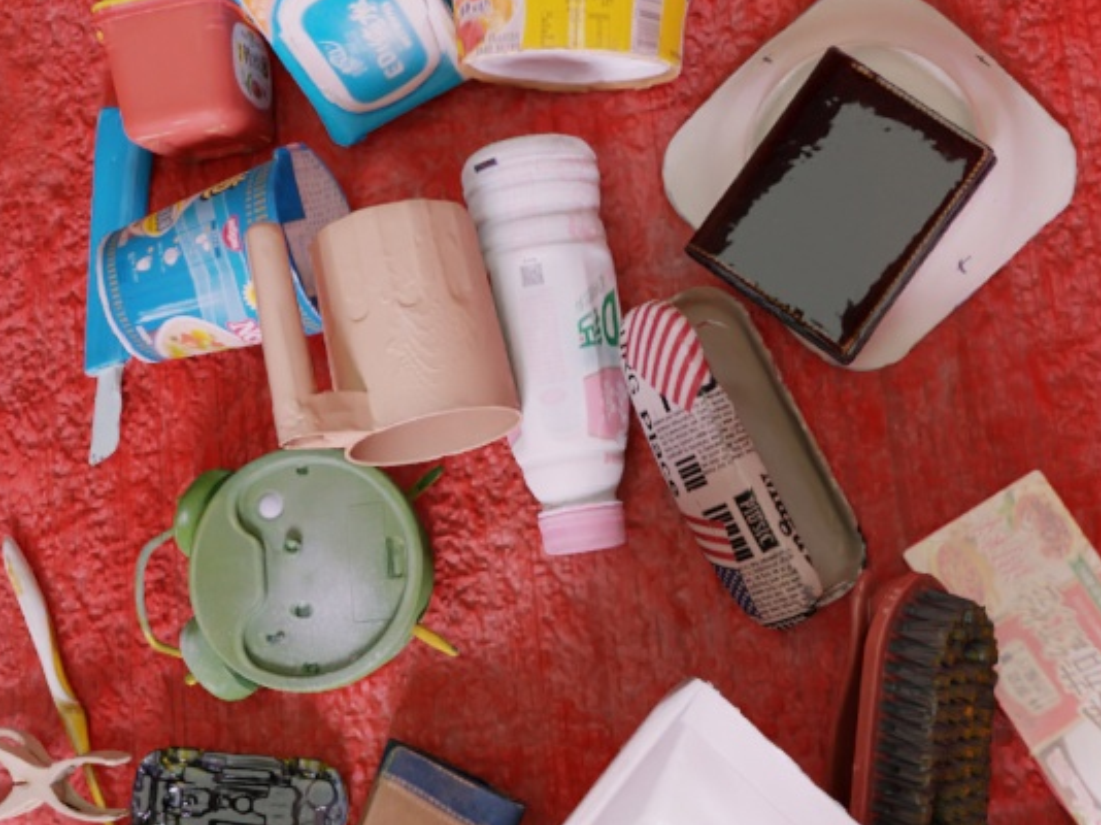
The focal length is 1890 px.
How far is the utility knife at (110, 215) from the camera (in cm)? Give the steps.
Opposite edges: (116, 107), (96, 465)
True size across the view ≈ 18.8 cm
Size in the image = √((116 − 96)² + (465 − 107)²) = 359 px
Distance from the camera = focal length × true size ÷ size in the image = 1890 × 18.8 ÷ 359 = 99.0 cm
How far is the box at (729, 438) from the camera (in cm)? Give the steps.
Opposite edges: (653, 299), (817, 611)
True size across the view ≈ 16.1 cm
Size in the image = √((817 − 653)² + (611 − 299)²) = 352 px
Distance from the camera = focal length × true size ÷ size in the image = 1890 × 16.1 ÷ 352 = 86.4 cm
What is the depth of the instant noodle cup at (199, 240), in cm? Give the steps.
Opposite edges: (109, 326), (350, 207)
True size across the view ≈ 13.4 cm
Size in the image = √((350 − 109)² + (326 − 207)²) = 269 px
Distance from the camera = focal length × true size ÷ size in the image = 1890 × 13.4 ÷ 269 = 94.1 cm
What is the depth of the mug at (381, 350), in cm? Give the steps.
Opposite edges: (368, 206), (410, 465)
True size across the view ≈ 12.0 cm
Size in the image = √((410 − 368)² + (465 − 206)²) = 262 px
Distance from the camera = focal length × true size ÷ size in the image = 1890 × 12.0 ÷ 262 = 86.6 cm
